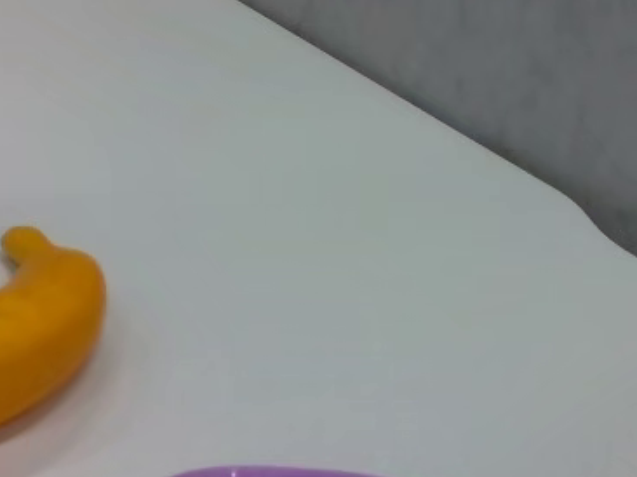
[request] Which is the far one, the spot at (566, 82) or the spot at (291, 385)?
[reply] spot at (566, 82)
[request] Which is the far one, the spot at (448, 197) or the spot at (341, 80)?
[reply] spot at (341, 80)
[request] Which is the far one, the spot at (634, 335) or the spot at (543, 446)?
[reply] spot at (634, 335)
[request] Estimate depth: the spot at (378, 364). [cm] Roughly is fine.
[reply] 43
